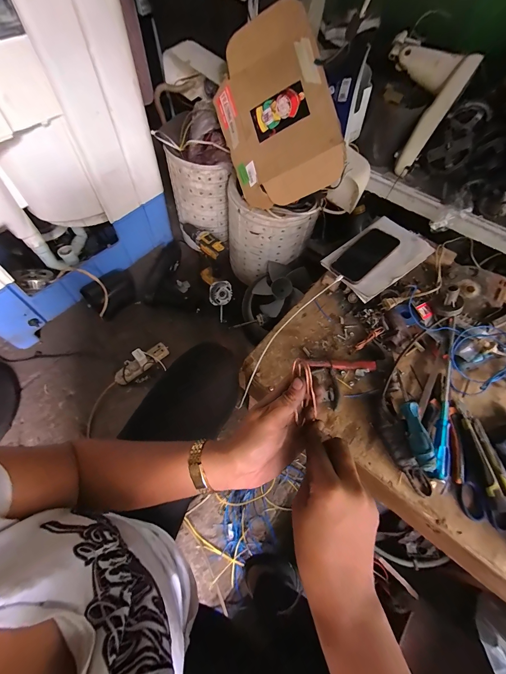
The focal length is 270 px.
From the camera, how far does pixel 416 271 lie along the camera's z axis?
0.69 meters

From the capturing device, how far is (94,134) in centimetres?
69.5

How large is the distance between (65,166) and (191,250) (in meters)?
0.52

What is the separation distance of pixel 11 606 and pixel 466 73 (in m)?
1.09

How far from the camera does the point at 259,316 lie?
2.816ft

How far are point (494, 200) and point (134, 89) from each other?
920mm

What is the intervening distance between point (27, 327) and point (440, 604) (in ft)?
4.16

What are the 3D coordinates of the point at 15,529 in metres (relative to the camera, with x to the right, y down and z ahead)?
(-0.178, 0.144, 0.198)

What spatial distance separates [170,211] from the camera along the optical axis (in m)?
1.04

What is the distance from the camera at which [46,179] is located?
712mm

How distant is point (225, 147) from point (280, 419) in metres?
0.79

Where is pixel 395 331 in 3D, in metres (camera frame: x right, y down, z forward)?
(0.303, -0.011, 0.571)

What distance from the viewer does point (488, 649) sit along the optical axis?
0.43 meters

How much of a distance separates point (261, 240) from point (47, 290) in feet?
2.22

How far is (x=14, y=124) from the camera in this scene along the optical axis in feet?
1.81

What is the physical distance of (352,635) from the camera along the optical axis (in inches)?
7.38

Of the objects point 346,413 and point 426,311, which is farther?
point 426,311

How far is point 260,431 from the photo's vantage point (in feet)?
0.82

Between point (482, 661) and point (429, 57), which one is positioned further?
point (429, 57)

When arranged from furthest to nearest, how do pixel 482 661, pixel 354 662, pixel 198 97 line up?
pixel 198 97 > pixel 482 661 > pixel 354 662

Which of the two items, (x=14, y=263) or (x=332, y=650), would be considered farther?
(x=14, y=263)

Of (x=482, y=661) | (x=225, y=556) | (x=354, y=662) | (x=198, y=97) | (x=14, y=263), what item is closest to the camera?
(x=354, y=662)

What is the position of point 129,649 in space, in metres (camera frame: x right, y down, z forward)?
(-0.102, 0.258, 0.218)
